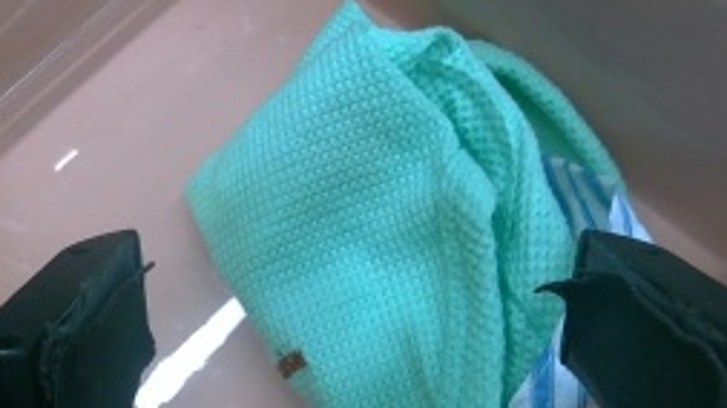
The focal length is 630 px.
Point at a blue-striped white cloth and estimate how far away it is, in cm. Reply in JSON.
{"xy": [547, 400], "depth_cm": 12.8}
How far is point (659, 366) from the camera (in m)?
0.08
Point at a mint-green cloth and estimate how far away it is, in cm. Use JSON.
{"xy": [377, 214], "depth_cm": 15.8}
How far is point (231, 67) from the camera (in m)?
0.22
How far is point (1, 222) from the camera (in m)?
0.22
